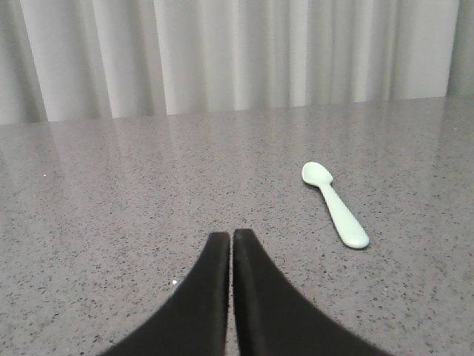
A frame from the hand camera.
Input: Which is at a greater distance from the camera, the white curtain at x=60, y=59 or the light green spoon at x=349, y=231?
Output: the white curtain
